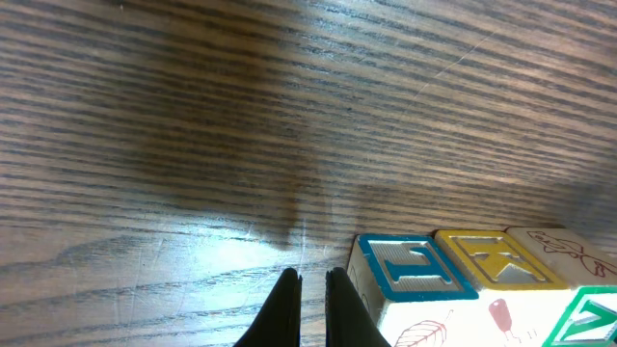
> I'm wondering how far pixel (451, 281) is from pixel (591, 318). In mm, please.
approximately 50 millimetres
> distance camera pixel (451, 281)
In mm, please.
approximately 92 millimetres
> what depth is pixel (271, 106) at
In mm, please.
approximately 85 millimetres
